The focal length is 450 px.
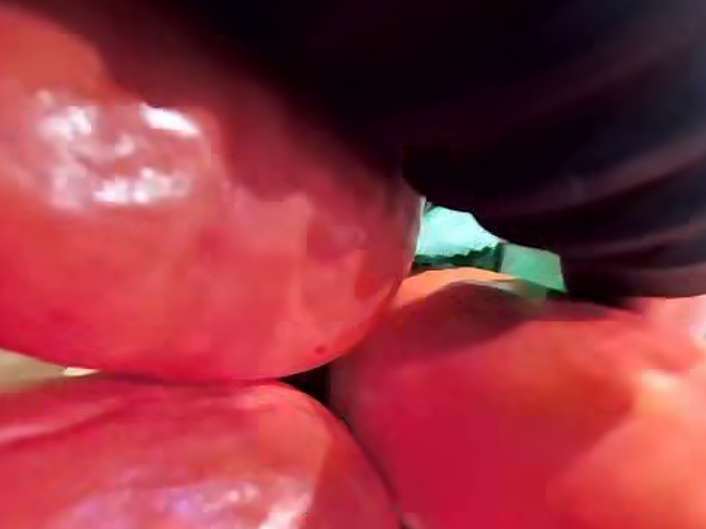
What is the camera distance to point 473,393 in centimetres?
8.9

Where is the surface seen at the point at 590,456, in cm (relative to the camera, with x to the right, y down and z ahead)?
(3.8, 3.1, 7.3)

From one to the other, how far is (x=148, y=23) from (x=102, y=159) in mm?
19

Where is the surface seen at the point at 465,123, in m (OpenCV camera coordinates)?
(0.016, -0.020, 0.070)

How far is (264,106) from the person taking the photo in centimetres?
7.2

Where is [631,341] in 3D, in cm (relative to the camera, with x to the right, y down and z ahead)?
(5.2, 1.5, 8.9)

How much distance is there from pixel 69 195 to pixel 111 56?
19mm

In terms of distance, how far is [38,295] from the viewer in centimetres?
5.9

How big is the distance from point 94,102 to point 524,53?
5.3cm

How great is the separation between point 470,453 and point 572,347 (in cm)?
2.9

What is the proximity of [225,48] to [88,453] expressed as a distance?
61mm

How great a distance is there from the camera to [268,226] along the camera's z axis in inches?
2.95

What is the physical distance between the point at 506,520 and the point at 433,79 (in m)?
0.071

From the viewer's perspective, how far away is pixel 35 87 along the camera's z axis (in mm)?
54

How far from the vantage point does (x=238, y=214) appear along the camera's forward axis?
0.234 ft

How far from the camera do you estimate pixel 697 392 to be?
78mm

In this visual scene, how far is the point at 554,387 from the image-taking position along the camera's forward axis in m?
0.084

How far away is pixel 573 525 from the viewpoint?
0.227ft
